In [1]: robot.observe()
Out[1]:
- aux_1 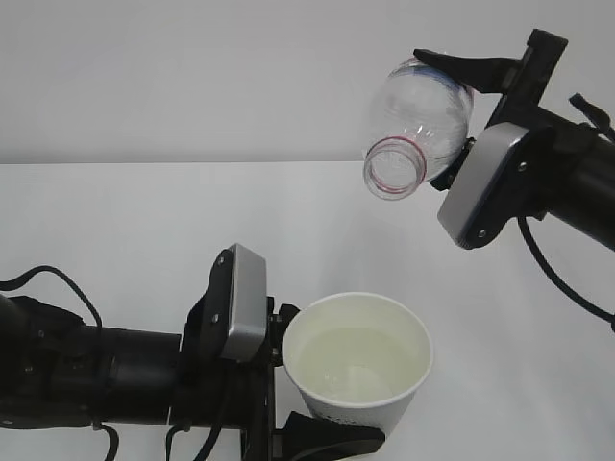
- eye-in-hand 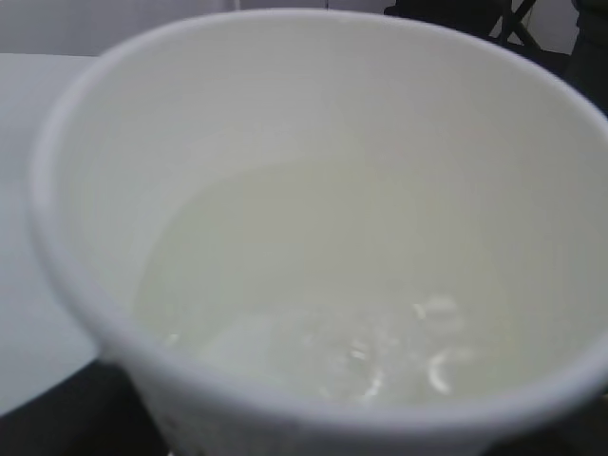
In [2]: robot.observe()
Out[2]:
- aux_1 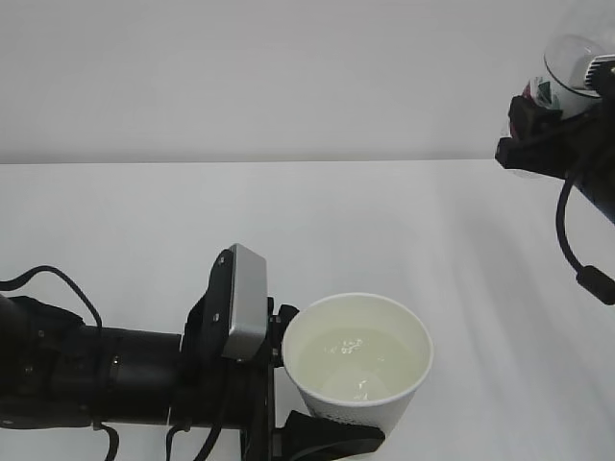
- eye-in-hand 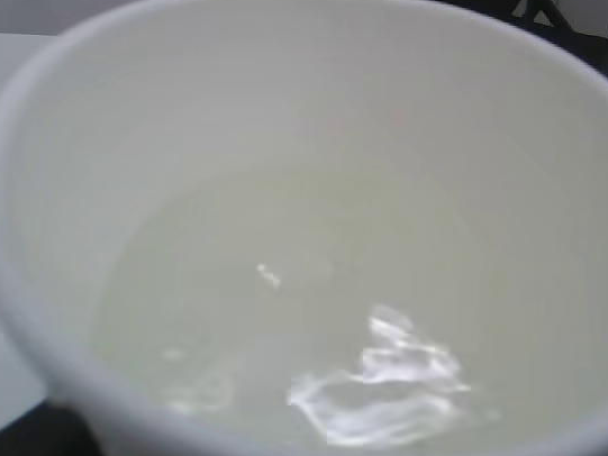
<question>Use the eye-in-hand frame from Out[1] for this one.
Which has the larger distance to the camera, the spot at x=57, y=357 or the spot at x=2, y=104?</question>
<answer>spot at x=2, y=104</answer>
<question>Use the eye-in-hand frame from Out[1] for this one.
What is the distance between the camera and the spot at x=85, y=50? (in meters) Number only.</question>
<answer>0.709</answer>
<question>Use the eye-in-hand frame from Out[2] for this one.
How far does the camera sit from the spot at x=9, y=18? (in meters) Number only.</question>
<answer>0.687</answer>
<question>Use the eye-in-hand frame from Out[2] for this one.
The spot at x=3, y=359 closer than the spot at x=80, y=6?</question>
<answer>Yes.</answer>
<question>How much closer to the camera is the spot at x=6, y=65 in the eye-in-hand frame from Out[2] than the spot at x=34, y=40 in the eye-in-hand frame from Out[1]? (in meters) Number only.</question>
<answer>0.180</answer>
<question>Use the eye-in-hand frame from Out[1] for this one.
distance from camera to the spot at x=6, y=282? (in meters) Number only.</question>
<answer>0.269</answer>
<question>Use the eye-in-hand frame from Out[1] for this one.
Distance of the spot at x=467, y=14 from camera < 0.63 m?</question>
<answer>No.</answer>
